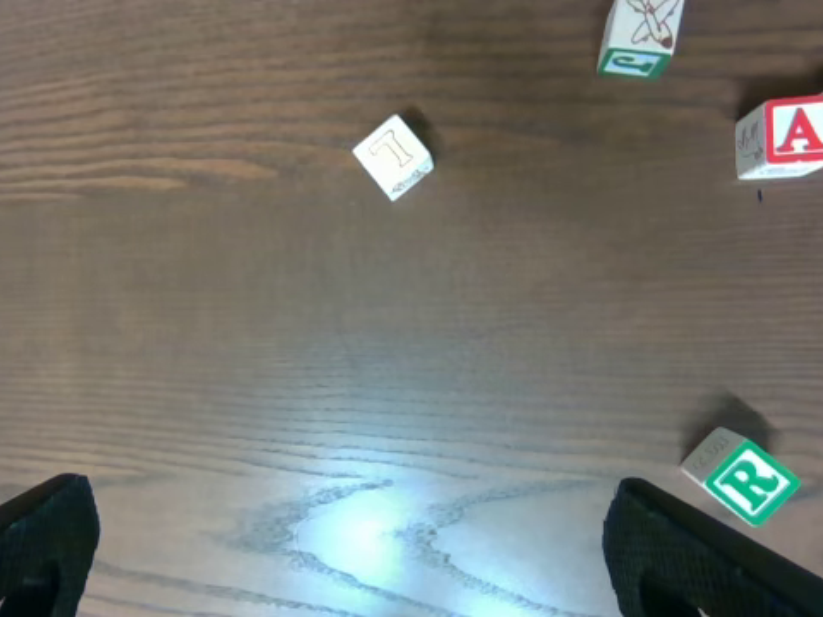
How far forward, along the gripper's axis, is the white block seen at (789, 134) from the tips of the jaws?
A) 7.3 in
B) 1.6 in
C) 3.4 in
A) 7.3 in

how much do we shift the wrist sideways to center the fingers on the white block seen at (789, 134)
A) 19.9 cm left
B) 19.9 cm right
B) 19.9 cm right

